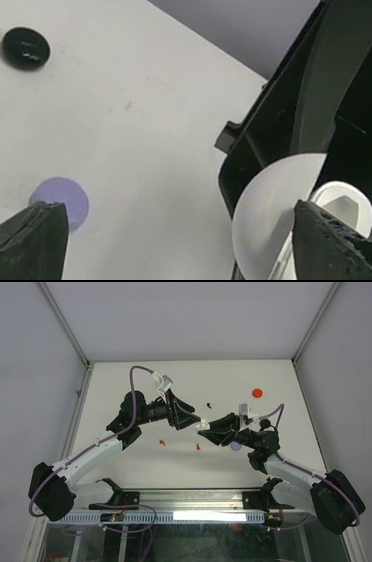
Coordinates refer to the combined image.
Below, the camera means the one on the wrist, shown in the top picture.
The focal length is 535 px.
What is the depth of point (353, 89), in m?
0.218
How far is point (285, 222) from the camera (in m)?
0.164
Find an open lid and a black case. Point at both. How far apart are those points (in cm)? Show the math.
Open lid: pixel (270, 231), depth ~ 16.5 cm
Black case: pixel (23, 48), depth ~ 53.4 cm
Difference across the image ~ 22.2 cm
Depth difference = 53.4 - 16.5 = 36.9 cm
Straight-line distance = sqrt(difference across the image**2 + depth difference**2) = sqrt(22.2**2 + 36.9**2) = 43.1 cm
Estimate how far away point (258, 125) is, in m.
0.223
